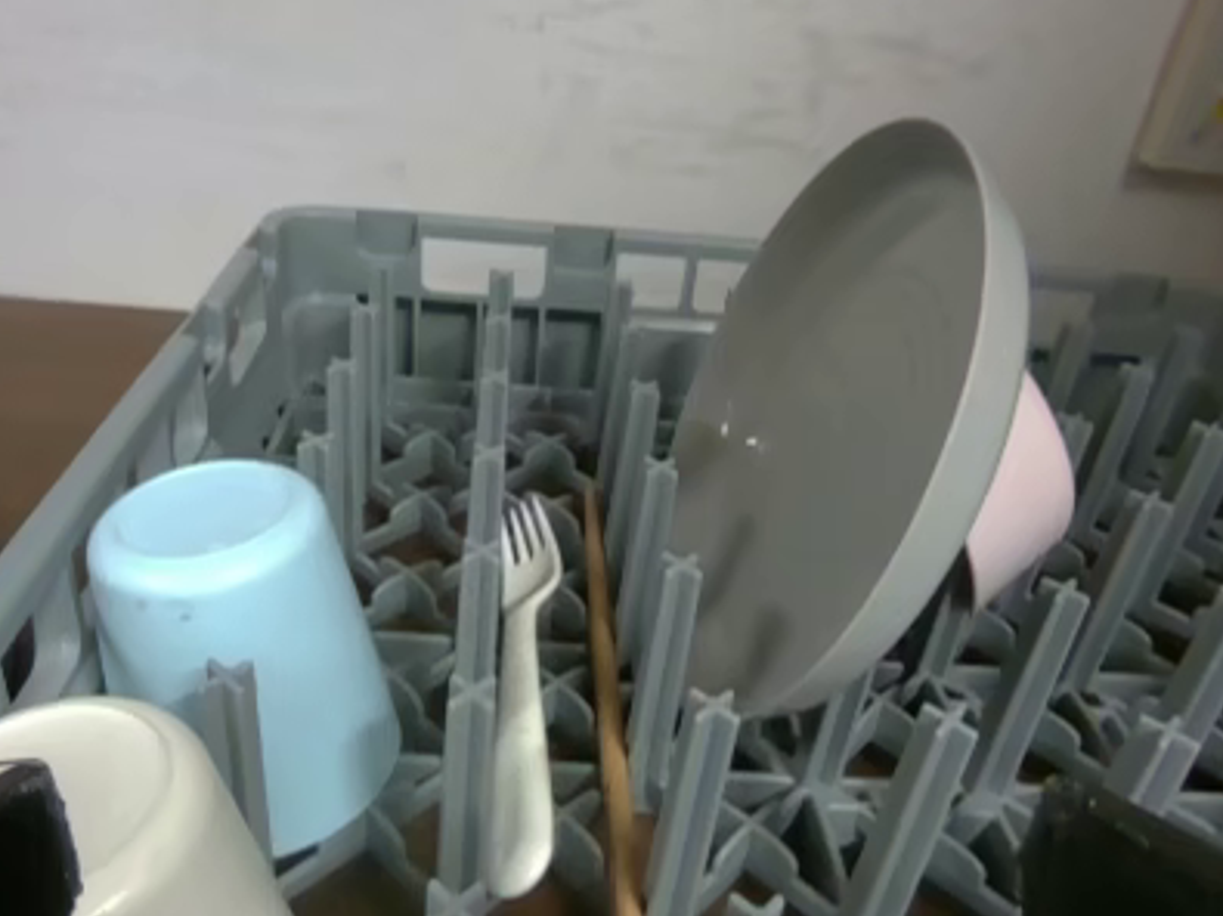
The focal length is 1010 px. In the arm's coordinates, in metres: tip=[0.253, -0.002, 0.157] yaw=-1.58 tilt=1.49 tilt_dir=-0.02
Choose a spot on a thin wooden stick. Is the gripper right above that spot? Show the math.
Thin wooden stick: pixel (602, 676)
Spot straight below the gripper: below the image
Offset right in the image ≈ 0.030 m
Offset up in the image ≈ 0.193 m
Image right, in the arm's axes = (cos(yaw), sin(yaw)) = (cos(-1.58), sin(-1.58)) = (-0.009, -1.000)
Image up, in the arm's axes = (-sin(yaw), cos(yaw)) = (1.000, -0.009)
Move = offset right × image right + offset up × image up = 0.030 × (-0.009, -1.000) + 0.193 × (1.000, -0.009) = (0.193, -0.032) m
Goal = tip + move = (0.253, -0.002) + (0.193, -0.032) = (0.446, -0.034) m
Distance to move = √(0.193² + (-0.032)²) = 0.196 m
Lined up (within 0.02 m)? 0.196 ≥ 0.02, so no
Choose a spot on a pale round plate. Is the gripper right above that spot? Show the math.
Pale round plate: pixel (849, 459)
Spot straight below the gripper: below the image
Offset right in the image ≈ 0.098 m
Offset up in the image ≈ 0.204 m
Image right, in the arm's axes = (cos(yaw), sin(yaw)) = (cos(-1.58), sin(-1.58)) = (-0.009, -1.000)
Image up, in the arm's axes = (-sin(yaw), cos(yaw)) = (1.000, -0.009)
Move = offset right × image right + offset up × image up = 0.098 × (-0.009, -1.000) + 0.204 × (1.000, -0.009) = (0.203, -0.100) m
Goal = tip + move = (0.253, -0.002) + (0.203, -0.100) = (0.456, -0.102) m
Distance to move = √(0.203² + (-0.100)²) = 0.226 m
Lined up (within 0.02 m)? 0.226 ≥ 0.02, so no
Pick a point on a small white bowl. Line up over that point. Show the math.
Small white bowl: pixel (1023, 490)
Spot straight below the gripper: below the image
Offset right in the image ≈ 0.163 m
Offset up in the image ≈ 0.218 m
Image right, in the arm's axes = (cos(yaw), sin(yaw)) = (cos(-1.58), sin(-1.58)) = (-0.009, -1.000)
Image up, in the arm's axes = (-sin(yaw), cos(yaw)) = (1.000, -0.009)
Move = offset right × image right + offset up × image up = 0.163 × (-0.009, -1.000) + 0.218 × (1.000, -0.009) = (0.217, -0.165) m
Goal = tip + move = (0.253, -0.002) + (0.217, -0.165) = (0.470, -0.167) m
Distance to move = √(0.217² + (-0.165)²) = 0.273 m
Lined up to begin with (within 0.02 m)? 0.273 ≥ 0.02, so no
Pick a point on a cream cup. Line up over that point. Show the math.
Cream cup: pixel (153, 830)
Spot straight below the gripper: below the image
Offset right in the image ≈ -0.058 m
Offset up in the image ≈ 0.044 m
Image right, in the arm's axes = (cos(yaw), sin(yaw)) = (cos(-1.58), sin(-1.58)) = (-0.009, -1.000)
Image up, in the arm's axes = (-sin(yaw), cos(yaw)) = (1.000, -0.009)
Move = offset right × image right + offset up × image up = -0.058 × (-0.009, -1.000) + 0.044 × (1.000, -0.009) = (0.045, 0.058) m
Goal = tip + move = (0.253, -0.002) + (0.045, 0.058) = (0.298, 0.056) m
Distance to move = √(0.045² + 0.058²) = 0.073 m
Lined up to begin with (within 0.02 m)? 0.073 ≥ 0.02, so no
